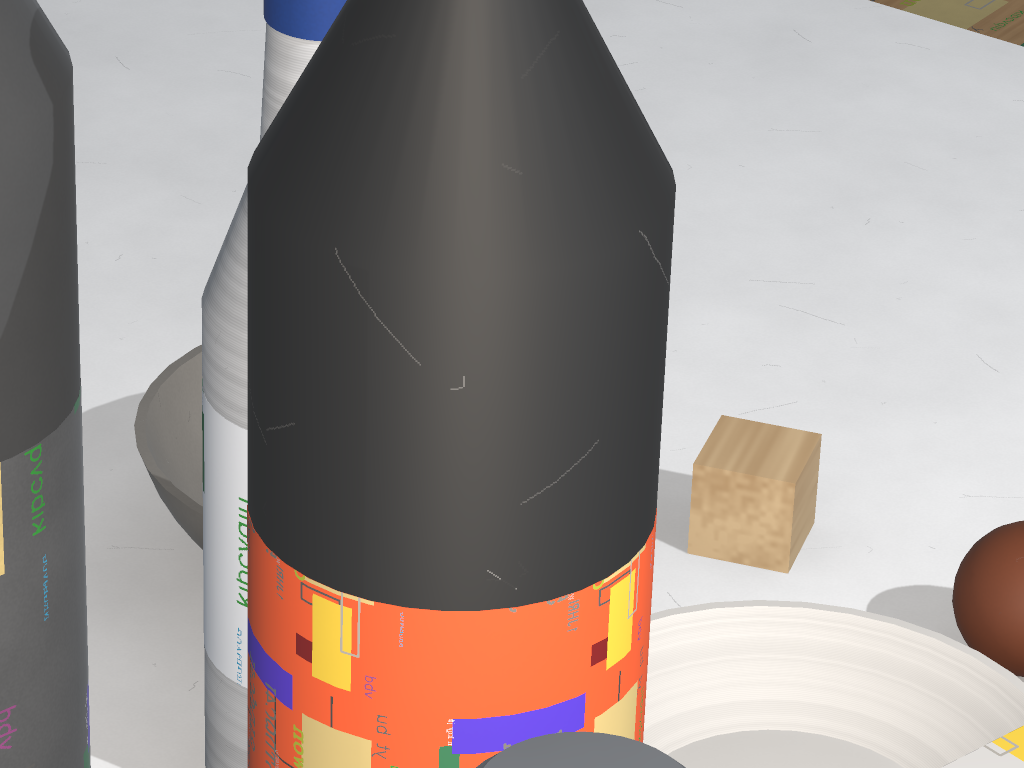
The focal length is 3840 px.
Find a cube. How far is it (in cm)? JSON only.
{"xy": [754, 493], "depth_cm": 108.9}
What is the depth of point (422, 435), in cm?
76.8
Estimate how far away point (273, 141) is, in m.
0.778
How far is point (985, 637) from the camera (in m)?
1.037
